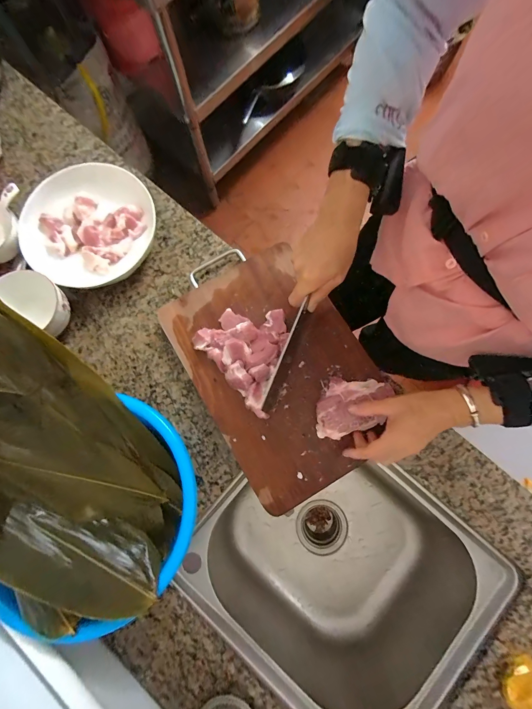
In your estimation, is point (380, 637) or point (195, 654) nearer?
point (195, 654)

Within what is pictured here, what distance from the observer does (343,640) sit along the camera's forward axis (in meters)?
0.511

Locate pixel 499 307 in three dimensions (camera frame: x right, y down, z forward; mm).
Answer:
(257, -51, 311)

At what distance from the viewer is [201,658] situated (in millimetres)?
389

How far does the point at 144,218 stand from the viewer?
0.527 meters

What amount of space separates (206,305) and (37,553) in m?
0.370

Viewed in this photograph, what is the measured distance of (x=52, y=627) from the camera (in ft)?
1.031

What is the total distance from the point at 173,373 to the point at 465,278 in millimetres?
429

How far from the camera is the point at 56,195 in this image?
513 millimetres

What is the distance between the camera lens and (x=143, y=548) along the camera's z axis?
34.4 centimetres

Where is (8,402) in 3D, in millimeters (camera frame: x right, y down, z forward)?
(-288, 55, 325)

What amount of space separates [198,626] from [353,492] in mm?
382

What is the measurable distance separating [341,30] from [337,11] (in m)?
0.088

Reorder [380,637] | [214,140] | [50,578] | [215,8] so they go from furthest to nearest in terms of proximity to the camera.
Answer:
[214,140]
[215,8]
[380,637]
[50,578]

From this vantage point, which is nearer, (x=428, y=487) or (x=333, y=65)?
(x=428, y=487)

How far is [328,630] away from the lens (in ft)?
1.737

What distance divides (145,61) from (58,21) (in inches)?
9.23

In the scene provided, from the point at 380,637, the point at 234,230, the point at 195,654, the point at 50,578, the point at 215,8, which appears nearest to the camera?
the point at 50,578

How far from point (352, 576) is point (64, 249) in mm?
838

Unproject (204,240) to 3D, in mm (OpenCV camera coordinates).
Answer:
(-111, -204, 530)

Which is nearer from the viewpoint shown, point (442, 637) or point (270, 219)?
point (442, 637)

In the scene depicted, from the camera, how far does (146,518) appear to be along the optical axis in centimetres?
37.0

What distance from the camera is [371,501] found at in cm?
61.0
